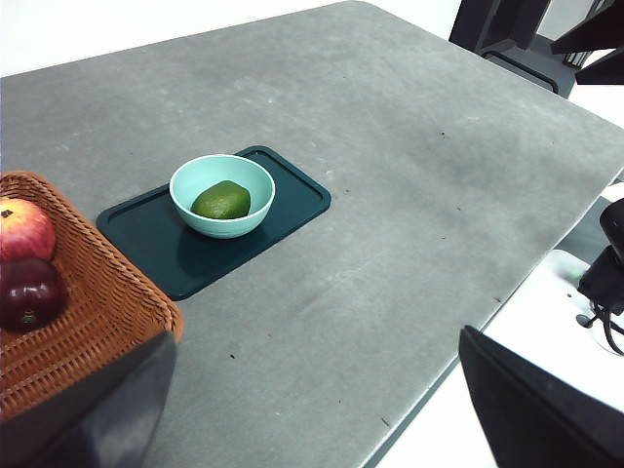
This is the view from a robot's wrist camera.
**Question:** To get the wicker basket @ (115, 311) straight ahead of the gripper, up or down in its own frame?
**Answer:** down

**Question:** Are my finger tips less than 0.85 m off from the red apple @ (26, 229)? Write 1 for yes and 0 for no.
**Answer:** 1

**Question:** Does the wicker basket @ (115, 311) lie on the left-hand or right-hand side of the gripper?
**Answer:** left

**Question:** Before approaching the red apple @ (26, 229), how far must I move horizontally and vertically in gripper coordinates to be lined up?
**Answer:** 0.275 m left; 0.070 m down

